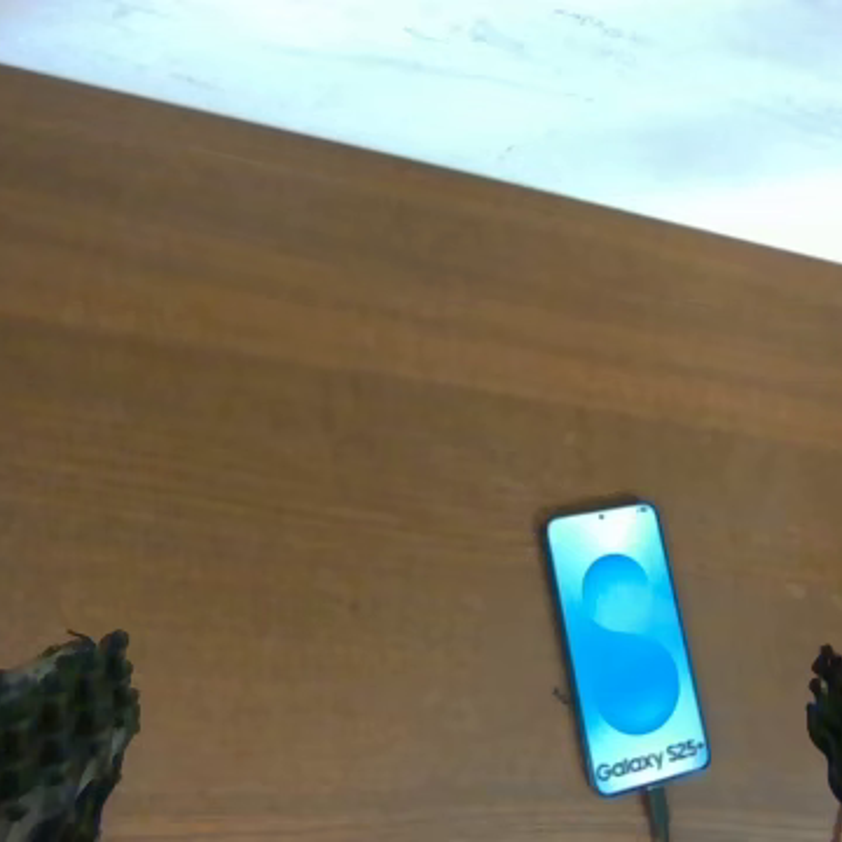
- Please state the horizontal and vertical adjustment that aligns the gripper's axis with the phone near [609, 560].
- 7.2 centimeters to the right; 20.2 centimeters down
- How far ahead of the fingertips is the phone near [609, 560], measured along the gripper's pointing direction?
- about 30.2 centimeters
